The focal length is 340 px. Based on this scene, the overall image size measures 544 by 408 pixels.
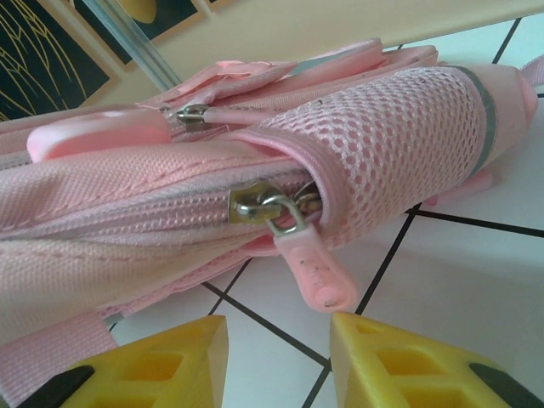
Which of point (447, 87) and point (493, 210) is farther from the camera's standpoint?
point (493, 210)

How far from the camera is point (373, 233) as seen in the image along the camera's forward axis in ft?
0.67

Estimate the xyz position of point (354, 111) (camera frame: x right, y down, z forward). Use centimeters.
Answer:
(2.7, -3.1, 10.9)

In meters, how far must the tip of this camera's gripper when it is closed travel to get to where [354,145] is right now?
0.06

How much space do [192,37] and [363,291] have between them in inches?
22.79

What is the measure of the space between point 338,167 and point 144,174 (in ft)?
0.18

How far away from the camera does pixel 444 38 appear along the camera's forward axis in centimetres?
30.0

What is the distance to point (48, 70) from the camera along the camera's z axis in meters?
0.63

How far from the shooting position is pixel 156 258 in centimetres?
9.2

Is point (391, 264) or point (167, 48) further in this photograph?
point (167, 48)

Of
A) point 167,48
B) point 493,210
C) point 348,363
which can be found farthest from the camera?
point 167,48

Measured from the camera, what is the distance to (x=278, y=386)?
0.573ft

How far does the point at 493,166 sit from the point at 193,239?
7.05 inches

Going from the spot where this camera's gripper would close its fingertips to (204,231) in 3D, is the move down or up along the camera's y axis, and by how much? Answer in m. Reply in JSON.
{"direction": "up", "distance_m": 0.028}

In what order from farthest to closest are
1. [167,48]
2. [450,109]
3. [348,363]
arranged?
[167,48] > [450,109] > [348,363]

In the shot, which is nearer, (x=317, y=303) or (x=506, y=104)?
(x=317, y=303)

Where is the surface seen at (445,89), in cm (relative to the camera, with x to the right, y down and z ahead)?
(6.4, -4.3, 12.2)

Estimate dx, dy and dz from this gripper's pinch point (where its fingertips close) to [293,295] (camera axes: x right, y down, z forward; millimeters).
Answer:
(11, 20, 115)

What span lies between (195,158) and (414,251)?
13.8cm

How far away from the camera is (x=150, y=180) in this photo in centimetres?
9.1

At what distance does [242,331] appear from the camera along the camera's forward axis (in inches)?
8.33

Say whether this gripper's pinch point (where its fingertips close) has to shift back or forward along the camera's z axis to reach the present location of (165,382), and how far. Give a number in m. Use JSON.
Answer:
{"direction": "back", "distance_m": 0.034}

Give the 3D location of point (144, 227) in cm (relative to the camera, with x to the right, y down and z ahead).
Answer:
(-3.4, 0.5, 8.9)

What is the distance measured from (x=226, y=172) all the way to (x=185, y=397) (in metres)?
0.06

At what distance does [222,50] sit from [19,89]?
1.248 feet

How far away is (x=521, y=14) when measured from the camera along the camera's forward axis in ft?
0.91

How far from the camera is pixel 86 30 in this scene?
656 mm
